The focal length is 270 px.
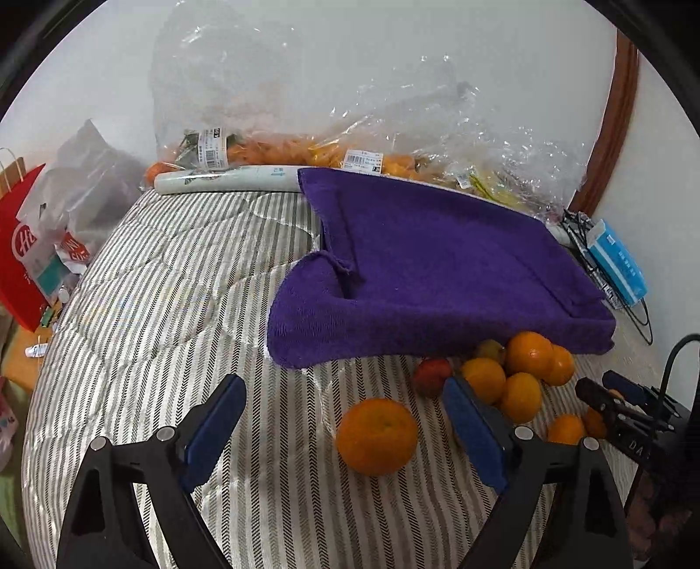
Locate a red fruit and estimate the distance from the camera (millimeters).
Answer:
(433, 375), 150 millimeters

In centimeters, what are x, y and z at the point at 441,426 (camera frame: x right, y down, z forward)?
(5.9, 7.6, 14.7)

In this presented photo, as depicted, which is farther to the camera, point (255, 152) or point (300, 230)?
point (255, 152)

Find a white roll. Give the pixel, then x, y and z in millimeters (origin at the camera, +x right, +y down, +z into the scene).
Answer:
(227, 180), at (-144, -150, 280)

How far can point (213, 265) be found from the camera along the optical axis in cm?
21.1

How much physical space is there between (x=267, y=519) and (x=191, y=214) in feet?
0.97

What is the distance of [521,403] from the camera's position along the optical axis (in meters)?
0.14

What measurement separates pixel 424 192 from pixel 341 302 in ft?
0.73

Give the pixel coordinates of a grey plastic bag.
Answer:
(88,192)

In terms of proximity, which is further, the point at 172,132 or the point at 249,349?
the point at 172,132

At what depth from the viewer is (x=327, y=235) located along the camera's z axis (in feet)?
0.66

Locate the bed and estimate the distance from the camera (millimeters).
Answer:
[175,307], 176 millimeters

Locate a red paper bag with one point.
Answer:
[19, 245]

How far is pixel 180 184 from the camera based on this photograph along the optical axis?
27.0 cm

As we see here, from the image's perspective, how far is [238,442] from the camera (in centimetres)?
12.4

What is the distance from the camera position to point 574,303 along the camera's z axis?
243 millimetres

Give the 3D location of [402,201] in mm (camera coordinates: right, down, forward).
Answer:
(67, -120, 296)

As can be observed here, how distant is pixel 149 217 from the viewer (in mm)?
244

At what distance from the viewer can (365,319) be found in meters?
0.15

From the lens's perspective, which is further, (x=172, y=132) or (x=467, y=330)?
(x=172, y=132)

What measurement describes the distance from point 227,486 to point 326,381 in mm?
86

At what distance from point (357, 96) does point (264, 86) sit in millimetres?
134

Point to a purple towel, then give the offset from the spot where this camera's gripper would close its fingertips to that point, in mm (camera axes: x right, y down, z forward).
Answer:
(438, 271), offset (86, -65, 108)
